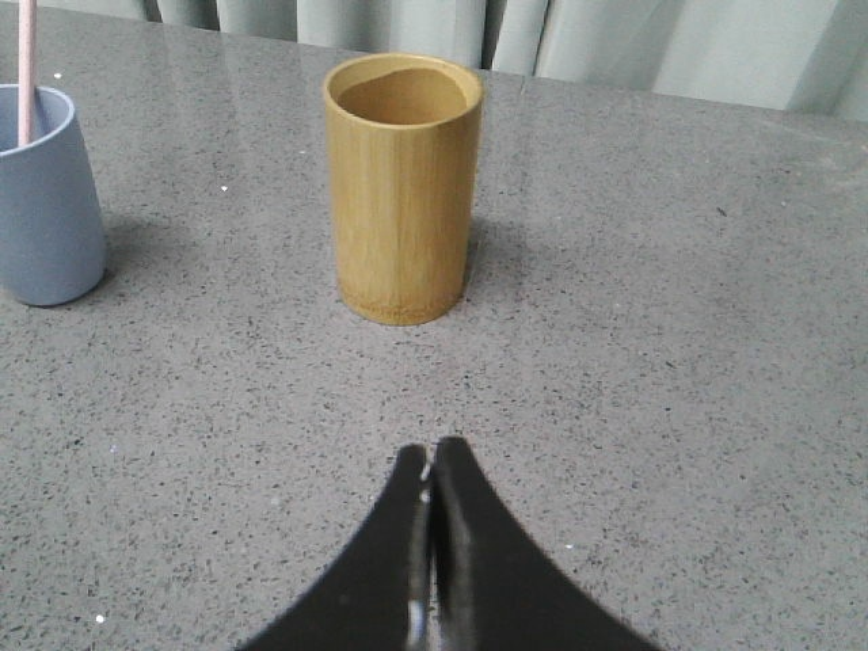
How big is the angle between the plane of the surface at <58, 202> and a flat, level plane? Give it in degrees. 83
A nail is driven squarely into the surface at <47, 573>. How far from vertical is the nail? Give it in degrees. 0
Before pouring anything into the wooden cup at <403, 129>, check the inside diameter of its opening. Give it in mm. 75
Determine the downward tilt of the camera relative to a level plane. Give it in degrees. 45
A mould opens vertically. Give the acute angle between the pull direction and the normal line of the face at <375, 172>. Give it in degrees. 89
